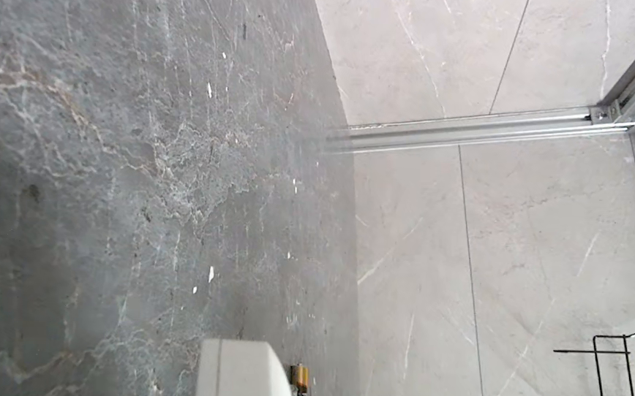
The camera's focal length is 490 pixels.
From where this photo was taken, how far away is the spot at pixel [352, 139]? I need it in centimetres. Depth: 88.8 centimetres.
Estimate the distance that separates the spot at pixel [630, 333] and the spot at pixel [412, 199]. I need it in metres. That's roughly 0.356 metres.
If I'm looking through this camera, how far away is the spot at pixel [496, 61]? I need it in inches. 27.5 inches or so.
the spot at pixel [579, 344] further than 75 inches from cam no
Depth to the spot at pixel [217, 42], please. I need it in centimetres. 20.8 centimetres from the camera.
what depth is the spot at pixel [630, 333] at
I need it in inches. Around 31.0 inches.
